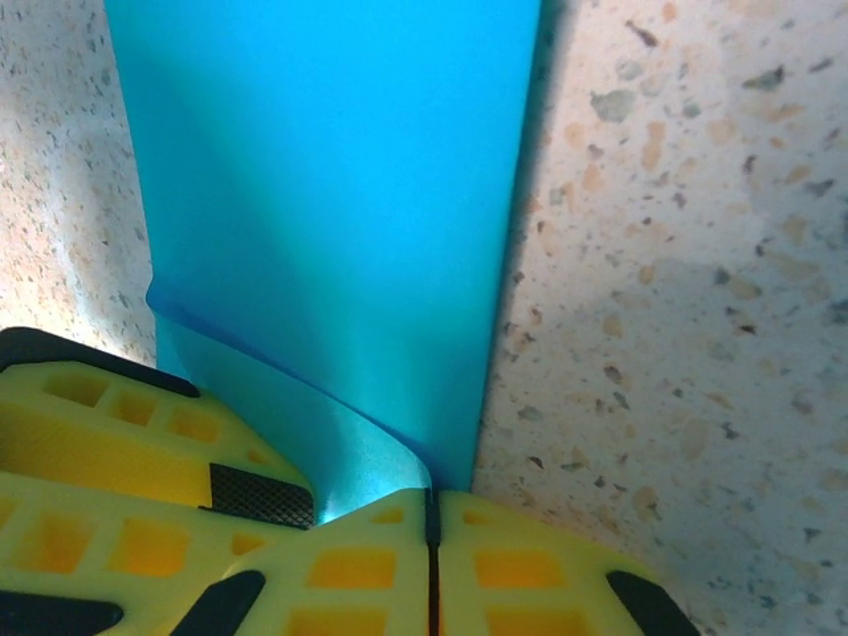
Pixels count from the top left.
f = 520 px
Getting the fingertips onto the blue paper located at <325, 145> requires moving 0.7 inches left, 2.4 inches up and 0.6 inches forward.
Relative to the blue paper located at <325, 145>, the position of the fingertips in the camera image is lower.
